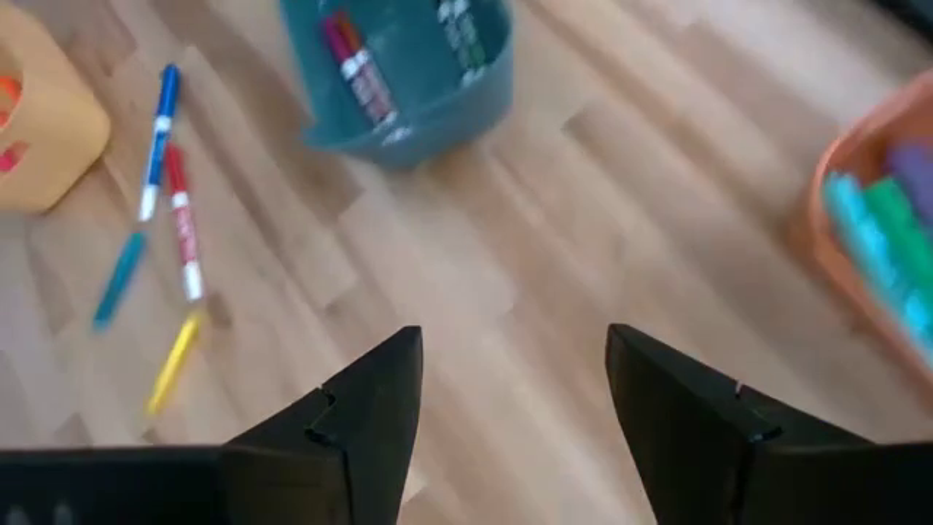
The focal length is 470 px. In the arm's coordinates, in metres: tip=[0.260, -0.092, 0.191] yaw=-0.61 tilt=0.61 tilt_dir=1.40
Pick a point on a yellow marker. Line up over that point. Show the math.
Yellow marker: pixel (190, 328)
Where the gripper would land: (583, 348)
Error right in the image ≈ -0.301 m
Error up in the image ≈ 0.015 m
Image right, in the arm's axes = (cos(yaw), sin(yaw)) = (cos(-0.61), sin(-0.61)) = (0.820, -0.573)
Image up, in the arm's axes = (-sin(yaw), cos(yaw)) = (0.573, 0.820)
Move = error right · image right + error up · image up = -0.301 · (0.820, -0.573) + 0.015 · (0.573, 0.820) = (-0.238, 0.185) m
Goal = tip + move = (0.260, -0.092) + (-0.238, 0.185) = (0.022, 0.093) m
Distance to move = √((-0.238)² + 0.185²) = 0.301 m
Lined up already (within 0.02 m)? 0.301 ≥ 0.02, so no
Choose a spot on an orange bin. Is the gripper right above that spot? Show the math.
Orange bin: pixel (898, 123)
Where the gripper would land: (583, 348)
Error right in the image ≈ 0.167 m
Error up in the image ≈ 0.114 m
Image right, in the arm's axes = (cos(yaw), sin(yaw)) = (cos(-0.61), sin(-0.61)) = (0.820, -0.573)
Image up, in the arm's axes = (-sin(yaw), cos(yaw)) = (0.573, 0.820)
Move = error right · image right + error up · image up = 0.167 · (0.820, -0.573) + 0.114 · (0.573, 0.820) = (0.202, -0.002) m
Goal = tip + move = (0.260, -0.092) + (0.202, -0.002) = (0.462, -0.094) m
Distance to move = √(0.202² + (-0.002)²) = 0.202 m
Lined up (within 0.02 m)? 0.202 ≥ 0.02, so no
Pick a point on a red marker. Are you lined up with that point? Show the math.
Red marker: pixel (172, 153)
Where the gripper would land: (583, 348)
Error right in the image ≈ -0.338 m
Error up in the image ≈ 0.165 m
Image right, in the arm's axes = (cos(yaw), sin(yaw)) = (cos(-0.61), sin(-0.61)) = (0.820, -0.573)
Image up, in the arm's axes = (-sin(yaw), cos(yaw)) = (0.573, 0.820)
Move = error right · image right + error up · image up = -0.338 · (0.820, -0.573) + 0.165 · (0.573, 0.820) = (-0.183, 0.329) m
Goal = tip + move = (0.260, -0.092) + (-0.183, 0.329) = (0.077, 0.237) m
Distance to move = √((-0.183)² + 0.329²) = 0.376 m
Lined up (within 0.02 m)? 0.376 ≥ 0.02, so no
